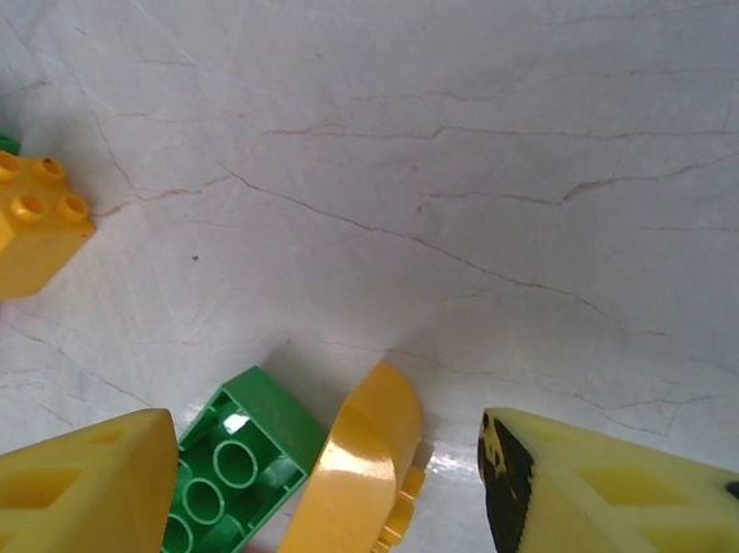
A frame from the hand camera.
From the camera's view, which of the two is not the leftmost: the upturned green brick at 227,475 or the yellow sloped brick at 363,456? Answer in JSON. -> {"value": "the yellow sloped brick"}
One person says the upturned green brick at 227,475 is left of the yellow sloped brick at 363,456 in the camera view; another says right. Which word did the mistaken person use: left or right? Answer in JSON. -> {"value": "right"}
